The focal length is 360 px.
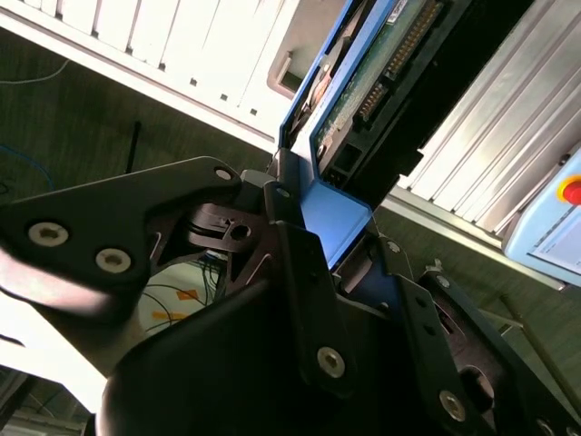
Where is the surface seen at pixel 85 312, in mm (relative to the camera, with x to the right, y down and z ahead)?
(-37, 18, 65)

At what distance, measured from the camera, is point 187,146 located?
4.424ft

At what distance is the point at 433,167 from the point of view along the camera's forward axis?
48.5cm

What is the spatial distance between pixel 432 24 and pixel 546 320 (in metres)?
2.170

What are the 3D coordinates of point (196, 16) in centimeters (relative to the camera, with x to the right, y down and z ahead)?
(-10.3, -22.1, 39.6)

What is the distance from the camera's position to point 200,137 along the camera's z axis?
1328 mm

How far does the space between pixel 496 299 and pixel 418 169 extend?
1.542 meters

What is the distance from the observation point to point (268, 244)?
97 mm

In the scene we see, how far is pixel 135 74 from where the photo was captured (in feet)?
1.415

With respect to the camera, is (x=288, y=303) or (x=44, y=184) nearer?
(x=288, y=303)

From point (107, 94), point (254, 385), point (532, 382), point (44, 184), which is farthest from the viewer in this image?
point (44, 184)

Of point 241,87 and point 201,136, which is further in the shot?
point 201,136

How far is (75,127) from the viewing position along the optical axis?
132.0 centimetres

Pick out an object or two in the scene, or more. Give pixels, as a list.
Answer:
- single disk (377, 67)

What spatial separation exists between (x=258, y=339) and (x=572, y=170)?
0.519 meters

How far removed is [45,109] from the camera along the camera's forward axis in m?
1.288

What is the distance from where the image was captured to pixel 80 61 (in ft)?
1.371

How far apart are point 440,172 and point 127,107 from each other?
115.8 centimetres
